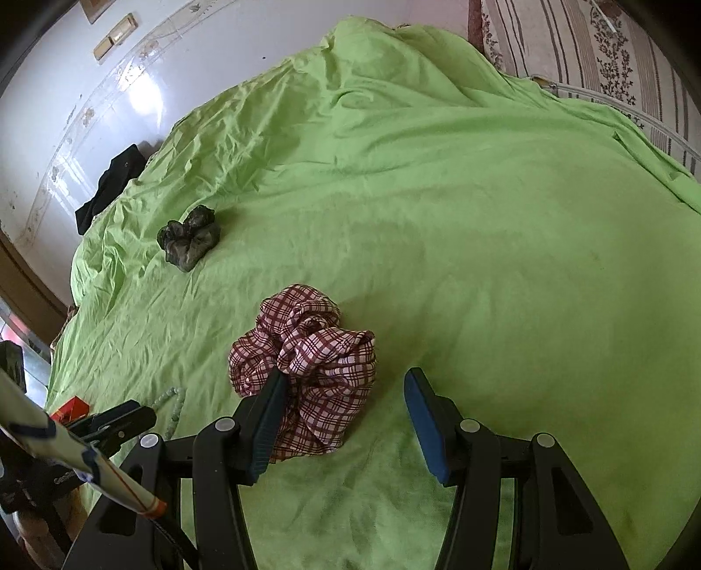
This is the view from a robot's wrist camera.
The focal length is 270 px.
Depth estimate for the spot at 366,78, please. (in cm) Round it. 25
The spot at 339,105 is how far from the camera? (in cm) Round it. 27
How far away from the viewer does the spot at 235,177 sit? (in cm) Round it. 35
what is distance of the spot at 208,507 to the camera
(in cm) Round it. 4
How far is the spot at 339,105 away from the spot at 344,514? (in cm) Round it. 38
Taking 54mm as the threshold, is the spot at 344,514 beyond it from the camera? Yes
